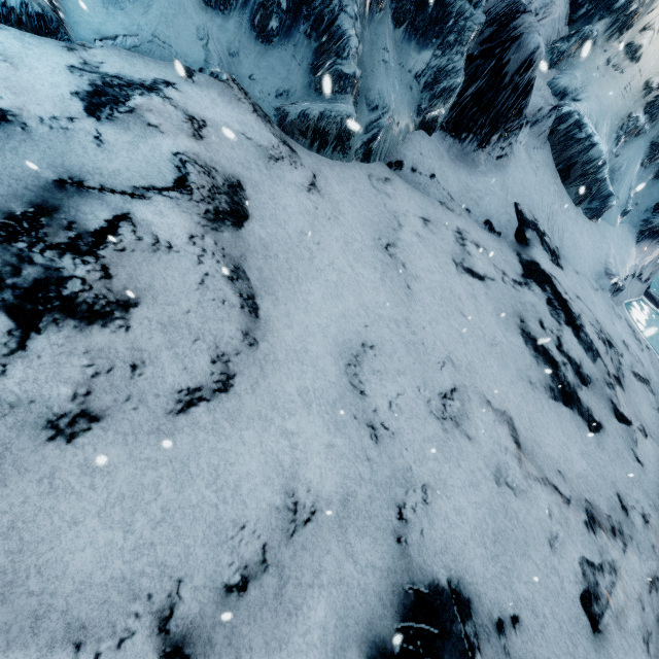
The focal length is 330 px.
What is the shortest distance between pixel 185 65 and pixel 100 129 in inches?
92.4

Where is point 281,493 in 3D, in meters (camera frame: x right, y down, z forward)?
(-0.45, 1.54, 3.09)

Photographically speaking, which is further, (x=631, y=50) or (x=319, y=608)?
(x=631, y=50)

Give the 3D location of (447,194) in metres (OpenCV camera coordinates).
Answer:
(3.11, -3.57, 8.69)

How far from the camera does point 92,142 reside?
3.57m

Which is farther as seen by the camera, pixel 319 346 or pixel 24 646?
pixel 319 346

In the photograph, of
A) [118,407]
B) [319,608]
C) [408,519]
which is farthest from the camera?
[408,519]

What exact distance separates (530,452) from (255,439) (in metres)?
4.71

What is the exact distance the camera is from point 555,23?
466 inches

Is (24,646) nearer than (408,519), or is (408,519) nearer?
(24,646)

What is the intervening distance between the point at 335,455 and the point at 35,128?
4.60m

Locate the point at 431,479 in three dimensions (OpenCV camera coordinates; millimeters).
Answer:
(1253, 1833, 4031)

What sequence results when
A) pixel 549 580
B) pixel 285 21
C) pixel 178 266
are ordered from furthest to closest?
pixel 285 21 → pixel 549 580 → pixel 178 266

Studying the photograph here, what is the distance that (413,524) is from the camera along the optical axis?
11.9 ft

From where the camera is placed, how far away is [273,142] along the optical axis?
5.49m

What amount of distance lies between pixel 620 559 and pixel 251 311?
6.78 m

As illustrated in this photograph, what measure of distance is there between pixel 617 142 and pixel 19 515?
1964 centimetres

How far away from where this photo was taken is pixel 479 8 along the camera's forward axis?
292 inches

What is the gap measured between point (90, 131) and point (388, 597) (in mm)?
5739

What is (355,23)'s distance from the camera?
6086 millimetres

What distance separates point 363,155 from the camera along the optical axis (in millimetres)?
7129

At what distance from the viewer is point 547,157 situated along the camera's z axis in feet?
39.3

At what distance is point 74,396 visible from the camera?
8.02ft
